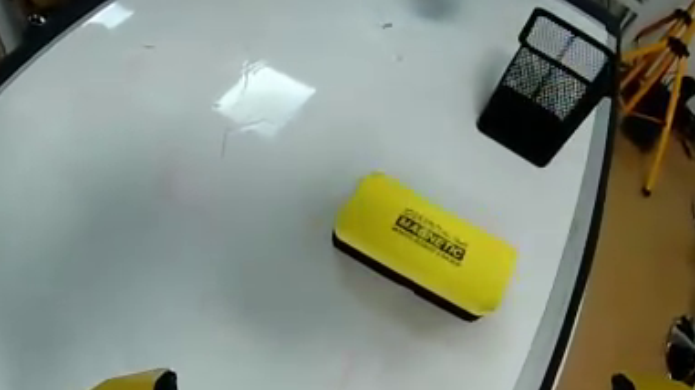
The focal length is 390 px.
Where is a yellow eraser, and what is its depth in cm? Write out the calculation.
Pixel: (391, 230)
Edges: (345, 202), (503, 292)
Span in the image = sqrt((503 - 345)^2 + (292 - 202)^2) = 182 px
True span: about 10.9 cm
Distance = focal length * true span / span in the image = 390 * 10.9 / 182 = 23.4 cm
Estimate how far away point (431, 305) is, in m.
0.24
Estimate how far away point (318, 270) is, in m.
0.23
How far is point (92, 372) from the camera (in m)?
0.17
